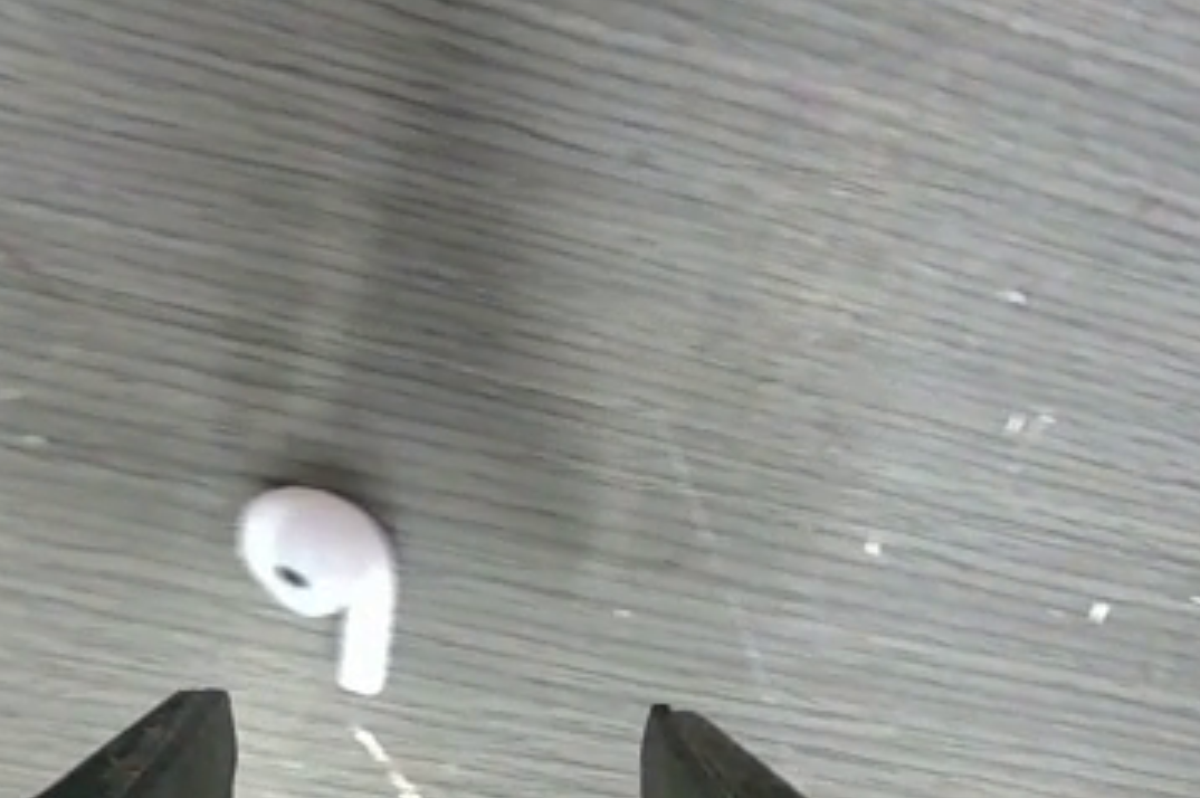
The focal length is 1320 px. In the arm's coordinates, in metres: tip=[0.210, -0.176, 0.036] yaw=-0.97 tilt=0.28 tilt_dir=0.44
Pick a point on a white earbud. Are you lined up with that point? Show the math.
White earbud: at (320, 568)
Spot straight below the gripper: (423, 595)
Gap right in the image ≈ -0.013 m
Gap up in the image ≈ 0.008 m
Image right, in the arm's axes = (cos(yaw), sin(yaw)) = (cos(-0.97), sin(-0.97)) = (0.565, -0.825)
Image up, in the arm's axes = (-sin(yaw), cos(yaw)) = (0.825, 0.565)
Move = gap right × image right + gap up × image up = -0.013 × (0.565, -0.825) + 0.008 × (0.825, 0.565) = (-0.001, 0.015) m
Goal = tip + move = (0.210, -0.176) + (-0.001, 0.015) = (0.209, -0.161) m
Distance to move = √((-0.001)² + 0.015²) = 0.015 m
Lined up (within 0.02 m)? 0.015 < 0.02, so yes
